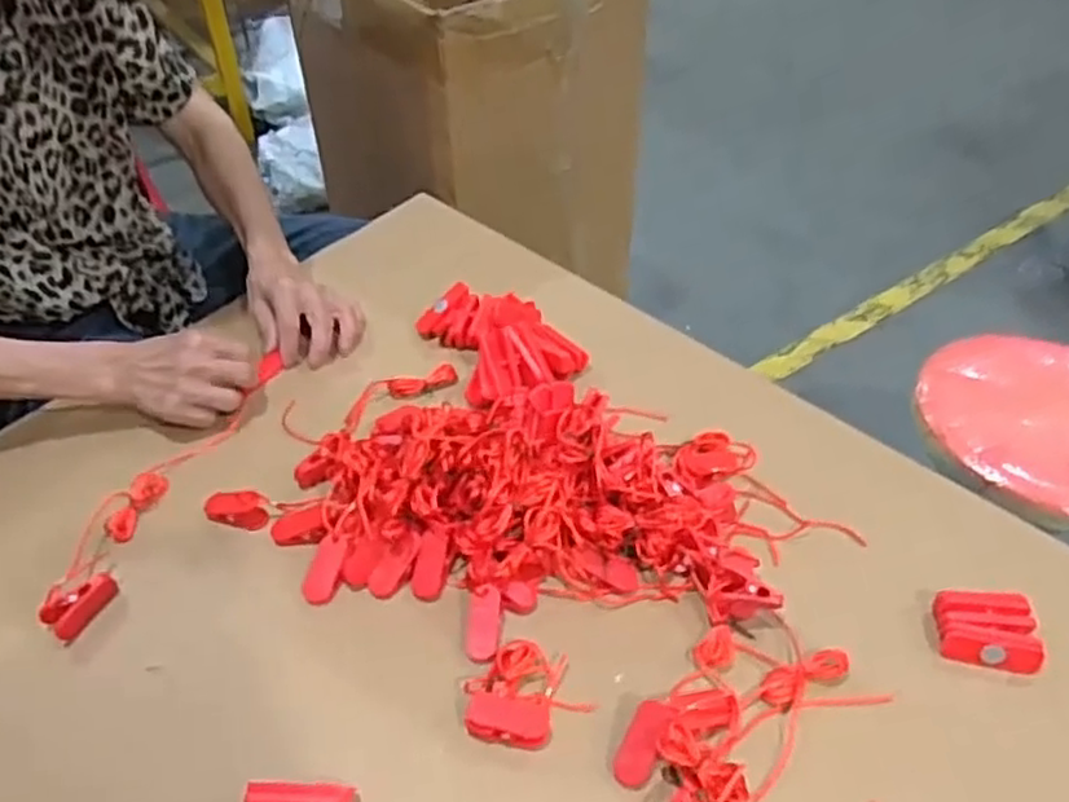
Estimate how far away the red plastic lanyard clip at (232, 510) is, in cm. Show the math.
Edges: (205, 502), (270, 517)
True span ≈ 4.9 cm
Span in the image = √((270 − 205)² + (517 − 502)²) = 67 px
Focal length ≈ 860 px
Distance from the camera = focal length × true span / span in the image = 860 × 4.9 / 67 = 62.9 cm
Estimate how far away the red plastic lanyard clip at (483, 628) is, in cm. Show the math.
Edges: (487, 585), (480, 662)
True span ≈ 5.1 cm
Span in the image = √((487 − 480)² + (662 − 585)²) = 77 px
Distance from the camera = focal length × true span / span in the image = 860 × 5.1 / 77 = 57.0 cm
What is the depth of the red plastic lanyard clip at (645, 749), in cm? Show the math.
Edges: (665, 699), (624, 787)
True span ≈ 5.7 cm
Span in the image = √((665 − 624)² + (787 − 699)²) = 97 px
Distance from the camera = focal length × true span / span in the image = 860 × 5.7 / 97 = 50.5 cm
